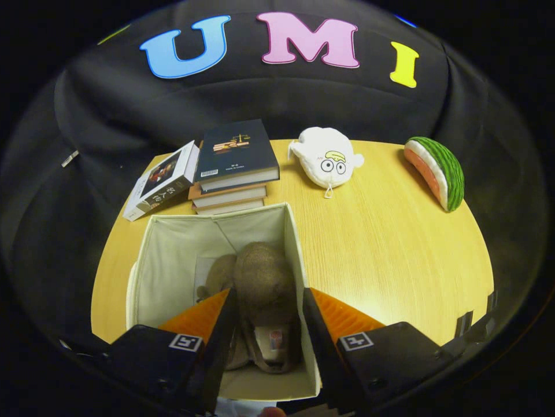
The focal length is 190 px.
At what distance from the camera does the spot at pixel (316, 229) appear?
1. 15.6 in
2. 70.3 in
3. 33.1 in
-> 1. 15.6 in
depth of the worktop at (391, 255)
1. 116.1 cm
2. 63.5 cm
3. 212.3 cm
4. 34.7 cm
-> 4. 34.7 cm
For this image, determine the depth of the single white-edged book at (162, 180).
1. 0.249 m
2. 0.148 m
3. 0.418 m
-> 3. 0.418 m
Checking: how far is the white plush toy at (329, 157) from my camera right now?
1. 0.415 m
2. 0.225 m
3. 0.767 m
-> 1. 0.415 m
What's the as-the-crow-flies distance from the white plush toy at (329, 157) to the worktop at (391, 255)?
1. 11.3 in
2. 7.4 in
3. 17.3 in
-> 1. 11.3 in
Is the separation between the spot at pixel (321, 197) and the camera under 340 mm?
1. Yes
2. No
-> 2. No
